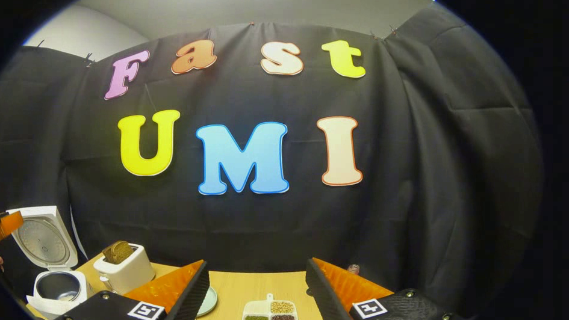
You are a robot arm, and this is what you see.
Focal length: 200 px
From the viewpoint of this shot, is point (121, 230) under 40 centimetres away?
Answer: no
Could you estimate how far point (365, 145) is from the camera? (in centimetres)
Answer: ~74.5 centimetres
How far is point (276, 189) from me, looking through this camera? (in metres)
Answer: ~0.708 metres
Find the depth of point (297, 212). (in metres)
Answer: ~0.706 metres
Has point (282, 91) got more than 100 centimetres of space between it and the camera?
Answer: no
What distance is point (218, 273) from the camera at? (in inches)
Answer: ~23.1 inches
